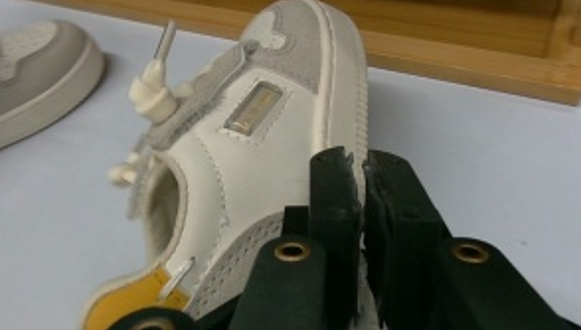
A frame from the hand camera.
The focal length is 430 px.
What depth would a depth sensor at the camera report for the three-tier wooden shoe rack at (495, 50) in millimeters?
Roughly 224 mm
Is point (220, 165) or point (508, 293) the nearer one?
Point (508, 293)
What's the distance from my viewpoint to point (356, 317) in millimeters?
Roughly 82 mm
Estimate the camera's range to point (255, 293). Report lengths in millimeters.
Roughly 61 mm
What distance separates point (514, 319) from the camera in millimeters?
Roughly 54 mm
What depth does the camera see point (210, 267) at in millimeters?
Roughly 100 mm
